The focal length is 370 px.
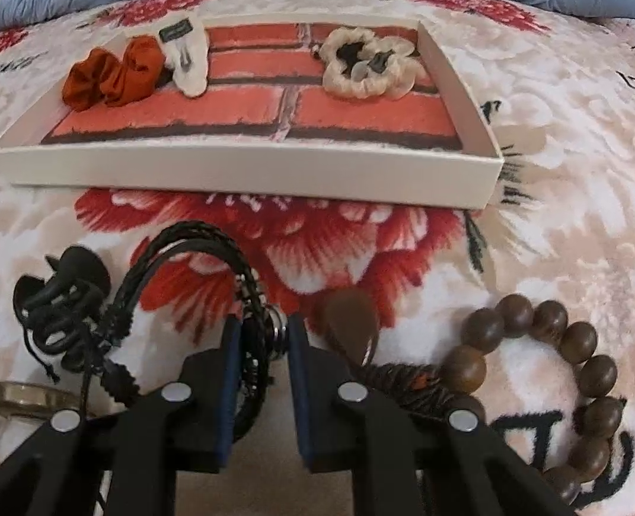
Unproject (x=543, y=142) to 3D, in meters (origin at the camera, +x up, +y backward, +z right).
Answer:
(0.081, -0.228, 0.175)

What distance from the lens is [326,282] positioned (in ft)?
0.538

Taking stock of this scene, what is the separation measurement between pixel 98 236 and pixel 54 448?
0.154 m

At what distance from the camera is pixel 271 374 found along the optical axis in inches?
5.38

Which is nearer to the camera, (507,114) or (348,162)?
(348,162)

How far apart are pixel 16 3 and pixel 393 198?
1.143 metres

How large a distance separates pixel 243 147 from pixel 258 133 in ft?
0.220

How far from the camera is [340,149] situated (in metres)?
0.162

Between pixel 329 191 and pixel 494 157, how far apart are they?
89mm

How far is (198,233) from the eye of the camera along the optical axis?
0.118 metres

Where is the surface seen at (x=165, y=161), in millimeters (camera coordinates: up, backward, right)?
(50, -174, -79)

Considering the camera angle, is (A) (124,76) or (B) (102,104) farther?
(B) (102,104)

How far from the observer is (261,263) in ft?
0.557

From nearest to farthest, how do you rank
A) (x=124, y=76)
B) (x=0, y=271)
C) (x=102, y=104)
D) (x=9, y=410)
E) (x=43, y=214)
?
(x=9, y=410), (x=0, y=271), (x=43, y=214), (x=124, y=76), (x=102, y=104)

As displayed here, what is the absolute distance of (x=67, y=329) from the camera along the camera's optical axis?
4.42 inches

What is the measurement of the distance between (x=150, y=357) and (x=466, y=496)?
12.8 centimetres

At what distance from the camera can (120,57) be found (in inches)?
12.28

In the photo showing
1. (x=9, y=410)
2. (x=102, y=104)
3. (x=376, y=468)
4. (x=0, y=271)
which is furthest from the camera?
(x=102, y=104)

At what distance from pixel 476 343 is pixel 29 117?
0.337 meters

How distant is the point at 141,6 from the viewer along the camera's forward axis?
1.599 feet

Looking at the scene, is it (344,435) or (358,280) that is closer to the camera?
(344,435)

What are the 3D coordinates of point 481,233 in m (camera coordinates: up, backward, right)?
(0.011, -0.184, 0.090)

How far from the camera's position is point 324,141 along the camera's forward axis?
0.219 metres
